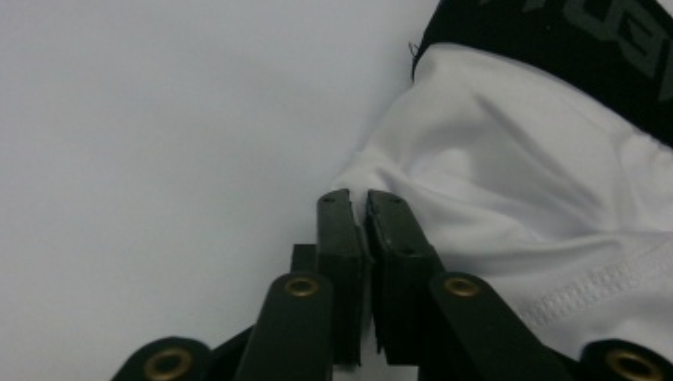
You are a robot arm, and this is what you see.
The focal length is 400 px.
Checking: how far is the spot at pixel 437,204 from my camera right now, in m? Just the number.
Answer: 0.110
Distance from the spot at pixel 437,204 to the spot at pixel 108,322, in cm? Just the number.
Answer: 9.0
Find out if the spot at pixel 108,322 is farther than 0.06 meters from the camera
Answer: Yes.
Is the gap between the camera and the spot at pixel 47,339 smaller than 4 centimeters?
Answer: No.
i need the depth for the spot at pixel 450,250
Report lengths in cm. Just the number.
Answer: 10.8
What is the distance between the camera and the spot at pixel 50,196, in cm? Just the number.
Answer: 10.8
